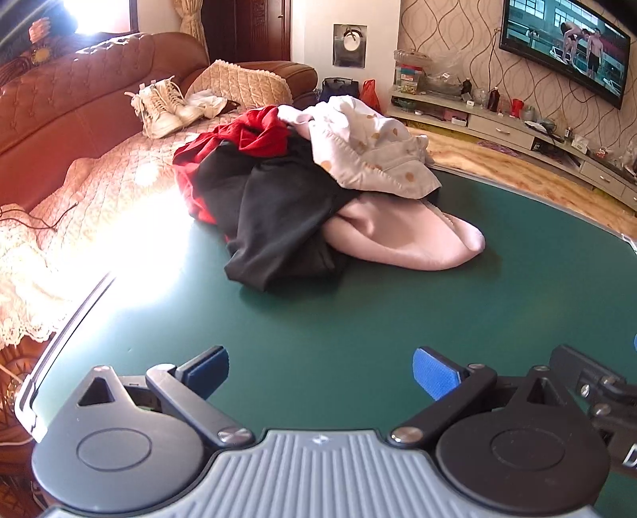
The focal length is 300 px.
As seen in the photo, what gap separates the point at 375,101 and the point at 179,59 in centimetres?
130.2

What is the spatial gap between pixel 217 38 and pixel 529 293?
2.98 m

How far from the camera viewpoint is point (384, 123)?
375 mm

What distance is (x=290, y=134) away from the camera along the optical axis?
318mm

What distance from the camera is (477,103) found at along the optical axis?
1.59 meters

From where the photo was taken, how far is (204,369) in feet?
0.35

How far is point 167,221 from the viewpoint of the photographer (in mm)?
351

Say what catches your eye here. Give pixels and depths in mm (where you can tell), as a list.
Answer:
- brown sofa (80,119)
- TV (565,43)
- green table (358,311): 263 mm
- white dotted garment (370,155): 338 mm
- cushion (243,81): 1071 mm
- low cabinet (497,123): 1487 mm

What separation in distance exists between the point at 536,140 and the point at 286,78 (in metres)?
1.65

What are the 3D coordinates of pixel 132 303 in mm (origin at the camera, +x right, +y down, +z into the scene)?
(-196, 28, 260)

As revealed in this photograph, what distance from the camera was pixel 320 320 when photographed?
257 mm

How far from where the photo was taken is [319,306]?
0.27 meters

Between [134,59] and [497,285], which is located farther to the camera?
[134,59]

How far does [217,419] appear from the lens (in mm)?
65

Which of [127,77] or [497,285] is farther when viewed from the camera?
[127,77]

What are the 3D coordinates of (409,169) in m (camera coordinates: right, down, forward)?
(0.113, -0.140, 0.360)

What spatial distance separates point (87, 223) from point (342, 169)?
2.035 ft

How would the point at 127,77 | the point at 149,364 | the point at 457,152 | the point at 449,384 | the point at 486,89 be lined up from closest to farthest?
1. the point at 449,384
2. the point at 149,364
3. the point at 457,152
4. the point at 127,77
5. the point at 486,89
